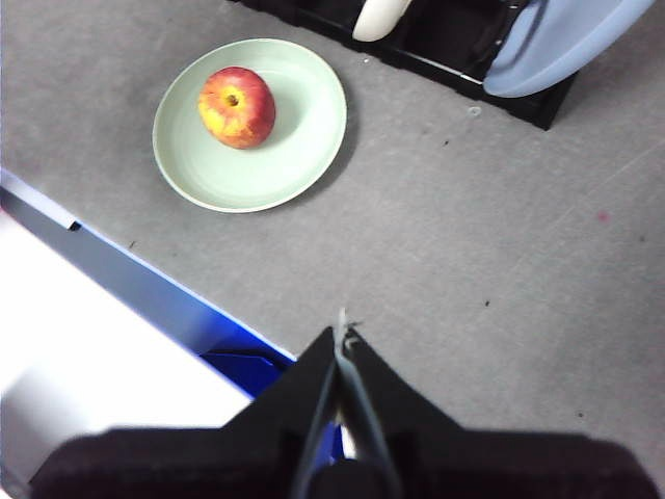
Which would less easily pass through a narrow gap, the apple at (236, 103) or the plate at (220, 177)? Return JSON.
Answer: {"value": "the plate"}
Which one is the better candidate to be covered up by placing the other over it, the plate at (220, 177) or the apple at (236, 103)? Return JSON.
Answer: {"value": "the apple"}
